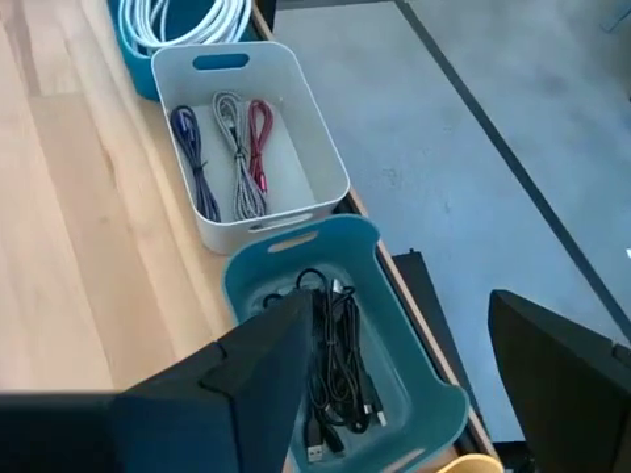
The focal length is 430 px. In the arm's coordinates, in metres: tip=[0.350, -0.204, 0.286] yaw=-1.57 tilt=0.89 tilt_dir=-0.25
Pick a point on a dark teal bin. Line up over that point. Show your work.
Dark teal bin: at (339, 355)
Going straight down, the gripper lands at: (274, 416)
Gap right in the image ≈ 0.052 m
Gap up in the image ≈ 0.051 m
Image right, in the arm's axes = (cos(yaw), sin(yaw)) = (cos(-1.57), sin(-1.57)) = (0.001, -1.000)
Image up, in the arm's axes = (-sin(yaw), cos(yaw)) = (1.000, 0.001)
Move = gap right × image right + gap up × image up = 0.052 × (0.001, -1.000) + 0.051 × (1.000, 0.001) = (0.051, -0.052) m
Goal = tip + move = (0.350, -0.204) + (0.051, -0.052) = (0.401, -0.256) m
Length of the move = √(0.051² + (-0.052)²) = 0.073 m
Lined up before moving (within 0.02 m)? 0.073 ≥ 0.02, so no
